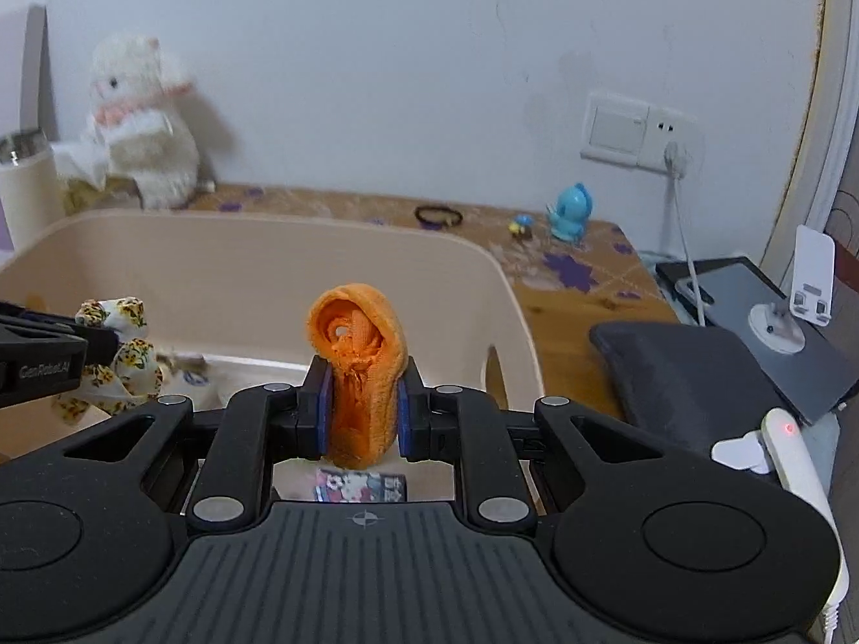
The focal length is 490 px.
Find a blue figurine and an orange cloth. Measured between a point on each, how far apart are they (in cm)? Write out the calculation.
Blue figurine: at (569, 215), depth ≈ 54.5 cm
Orange cloth: at (354, 327), depth ≈ 13.9 cm
Offset in the image plane ≈ 26.0 cm
Depth offset = 54.5 - 13.9 = 40.6 cm
Distance = √(offset in the image plane² + depth offset²) = √(26.0² + 40.6²) = 48.2 cm
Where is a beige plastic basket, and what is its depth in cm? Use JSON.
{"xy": [228, 288], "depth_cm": 32.8}
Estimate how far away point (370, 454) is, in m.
0.127
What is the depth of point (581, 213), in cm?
53.7
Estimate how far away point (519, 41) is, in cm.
53.2
